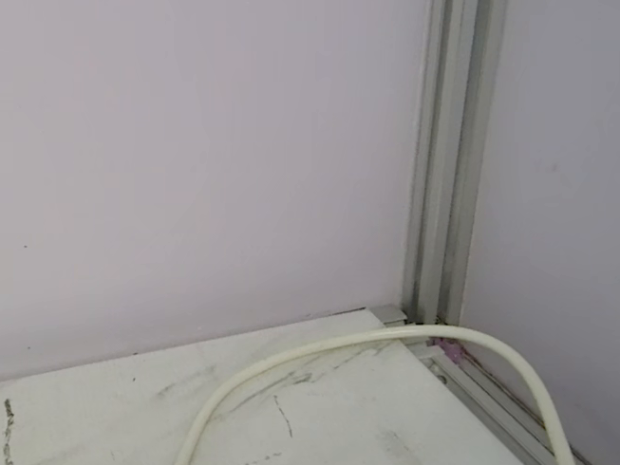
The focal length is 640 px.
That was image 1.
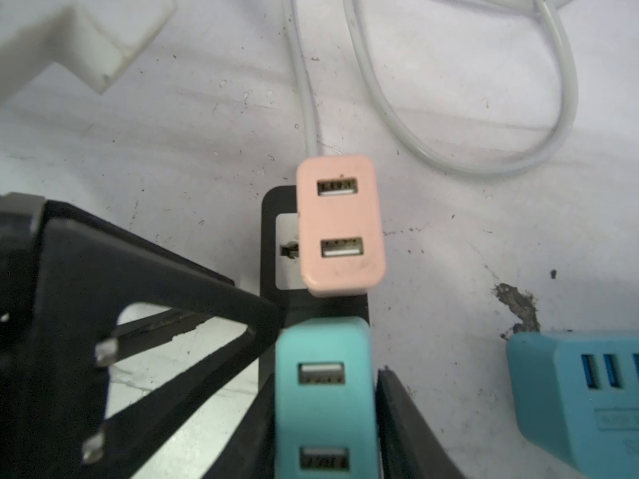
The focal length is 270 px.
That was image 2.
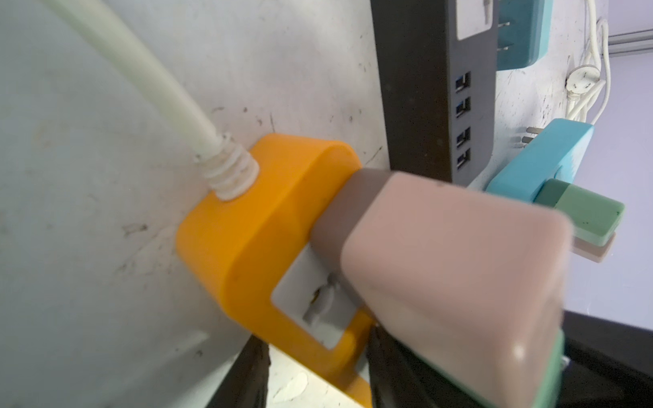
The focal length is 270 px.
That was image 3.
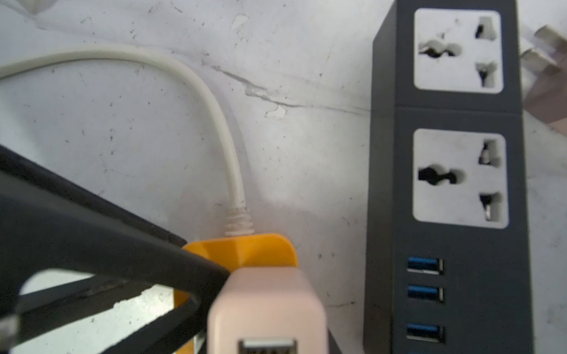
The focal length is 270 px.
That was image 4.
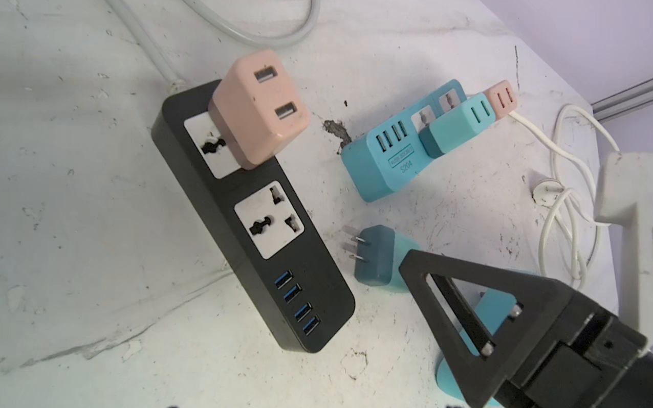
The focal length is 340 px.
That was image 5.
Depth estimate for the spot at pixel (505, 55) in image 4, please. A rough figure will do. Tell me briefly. About 12 cm from the camera.
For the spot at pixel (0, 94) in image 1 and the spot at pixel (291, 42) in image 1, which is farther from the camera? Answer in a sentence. The spot at pixel (291, 42) in image 1 lies farther out.
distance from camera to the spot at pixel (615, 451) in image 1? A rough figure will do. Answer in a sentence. The spot at pixel (615, 451) in image 1 sits about 44 cm away.
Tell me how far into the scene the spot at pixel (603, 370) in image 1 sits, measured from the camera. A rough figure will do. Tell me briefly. Depth: 44 cm.
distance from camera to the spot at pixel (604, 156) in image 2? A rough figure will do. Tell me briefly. Around 16 cm.
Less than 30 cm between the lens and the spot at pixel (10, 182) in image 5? yes
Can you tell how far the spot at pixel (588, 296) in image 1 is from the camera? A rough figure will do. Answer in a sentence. I'd say 44 cm.
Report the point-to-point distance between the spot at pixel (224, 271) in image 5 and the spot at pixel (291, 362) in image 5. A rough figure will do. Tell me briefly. Around 7 cm, point to point.
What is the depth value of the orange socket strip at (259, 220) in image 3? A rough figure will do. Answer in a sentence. It's 6 cm away.
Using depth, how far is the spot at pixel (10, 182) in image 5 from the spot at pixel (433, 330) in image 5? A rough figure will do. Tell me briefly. ~22 cm
